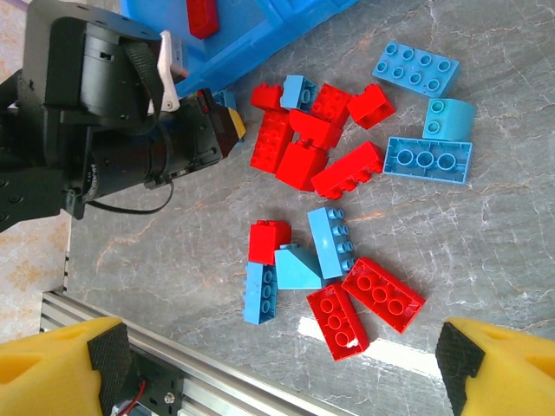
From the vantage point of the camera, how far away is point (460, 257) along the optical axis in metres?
0.276

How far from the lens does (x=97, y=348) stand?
0.258 feet

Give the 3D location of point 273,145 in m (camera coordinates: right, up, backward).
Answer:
(-0.008, 0.063, -0.355)

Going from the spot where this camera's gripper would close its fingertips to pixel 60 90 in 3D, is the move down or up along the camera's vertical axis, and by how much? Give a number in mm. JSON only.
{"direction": "up", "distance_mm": 102}

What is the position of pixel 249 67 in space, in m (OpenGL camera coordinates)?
(-0.035, 0.152, -0.371)

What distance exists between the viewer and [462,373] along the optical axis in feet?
0.266

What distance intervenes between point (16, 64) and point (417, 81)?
0.691 metres

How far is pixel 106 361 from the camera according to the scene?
0.270 ft

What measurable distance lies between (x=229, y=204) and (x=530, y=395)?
0.370 meters

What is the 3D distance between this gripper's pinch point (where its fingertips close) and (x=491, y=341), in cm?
5.0

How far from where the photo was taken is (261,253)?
346 mm

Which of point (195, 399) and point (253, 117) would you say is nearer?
point (253, 117)

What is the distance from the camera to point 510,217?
0.848ft

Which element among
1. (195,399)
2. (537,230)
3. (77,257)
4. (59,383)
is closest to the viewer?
(59,383)

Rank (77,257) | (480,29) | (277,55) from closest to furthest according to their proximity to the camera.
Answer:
(480,29) → (277,55) → (77,257)

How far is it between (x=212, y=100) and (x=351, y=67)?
14.1cm

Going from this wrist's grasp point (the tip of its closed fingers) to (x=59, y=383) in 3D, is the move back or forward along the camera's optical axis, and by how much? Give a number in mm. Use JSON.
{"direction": "back", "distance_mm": 27}

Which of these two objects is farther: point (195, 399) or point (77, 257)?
point (77, 257)

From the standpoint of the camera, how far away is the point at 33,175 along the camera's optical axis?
0.639 feet

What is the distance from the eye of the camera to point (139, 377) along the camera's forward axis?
46.7 cm

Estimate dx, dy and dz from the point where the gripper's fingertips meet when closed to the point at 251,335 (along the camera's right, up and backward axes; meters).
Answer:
(-0.034, -0.115, -0.295)

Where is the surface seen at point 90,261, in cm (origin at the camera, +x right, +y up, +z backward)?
(-32.9, -9.7, -58.1)

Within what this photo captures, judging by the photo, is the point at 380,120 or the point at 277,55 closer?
the point at 380,120

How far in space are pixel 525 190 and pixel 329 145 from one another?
163 millimetres

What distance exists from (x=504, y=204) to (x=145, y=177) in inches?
11.16

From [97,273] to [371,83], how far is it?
20.65 inches

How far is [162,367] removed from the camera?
45.3 cm
